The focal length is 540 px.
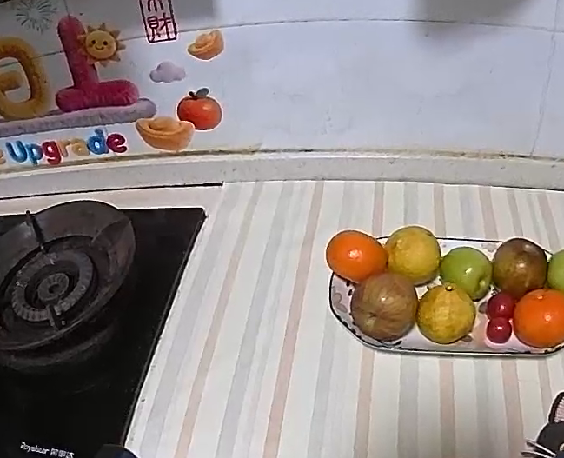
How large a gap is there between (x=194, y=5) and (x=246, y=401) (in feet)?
1.484

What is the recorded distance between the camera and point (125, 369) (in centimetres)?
53.4

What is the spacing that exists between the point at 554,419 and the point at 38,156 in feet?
2.620

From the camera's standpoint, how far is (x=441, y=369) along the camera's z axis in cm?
48.9

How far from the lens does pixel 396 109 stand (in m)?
0.655

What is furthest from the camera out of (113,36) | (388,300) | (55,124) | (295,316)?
(55,124)

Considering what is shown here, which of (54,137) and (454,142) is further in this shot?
(54,137)

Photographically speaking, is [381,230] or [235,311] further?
[381,230]

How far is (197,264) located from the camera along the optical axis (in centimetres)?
64.2

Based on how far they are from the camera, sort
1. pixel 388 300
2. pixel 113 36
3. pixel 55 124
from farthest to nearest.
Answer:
1. pixel 55 124
2. pixel 113 36
3. pixel 388 300

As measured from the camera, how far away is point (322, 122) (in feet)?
2.257

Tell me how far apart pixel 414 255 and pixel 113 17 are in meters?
0.469

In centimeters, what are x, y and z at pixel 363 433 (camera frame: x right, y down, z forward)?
(7.2, 18.4, 45.1)

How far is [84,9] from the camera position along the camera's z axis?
611 millimetres

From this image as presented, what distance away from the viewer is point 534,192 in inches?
26.39

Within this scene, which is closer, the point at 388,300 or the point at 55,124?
the point at 388,300

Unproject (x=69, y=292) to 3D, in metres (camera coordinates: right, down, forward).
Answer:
(-0.260, 0.070, 0.610)

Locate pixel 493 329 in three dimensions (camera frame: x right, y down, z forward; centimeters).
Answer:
(20.8, 9.7, 49.0)

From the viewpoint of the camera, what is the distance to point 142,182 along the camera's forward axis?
778 mm

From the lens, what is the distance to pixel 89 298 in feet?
1.967

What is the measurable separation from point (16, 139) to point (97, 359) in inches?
16.78

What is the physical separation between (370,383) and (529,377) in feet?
0.523

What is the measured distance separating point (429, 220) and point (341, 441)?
1.036 ft
